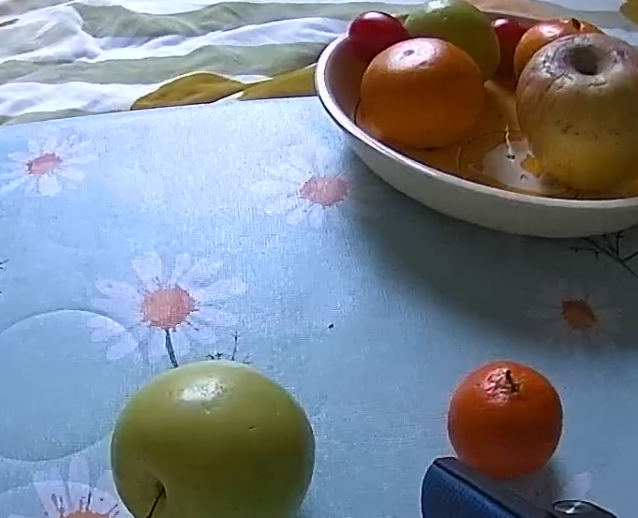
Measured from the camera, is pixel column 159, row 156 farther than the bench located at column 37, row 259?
yes
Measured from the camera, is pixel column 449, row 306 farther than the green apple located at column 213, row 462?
yes
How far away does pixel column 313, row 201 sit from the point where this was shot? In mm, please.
318 mm
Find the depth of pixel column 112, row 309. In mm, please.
266 mm
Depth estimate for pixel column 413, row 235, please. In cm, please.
30.1 cm
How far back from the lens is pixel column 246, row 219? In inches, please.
12.2 in
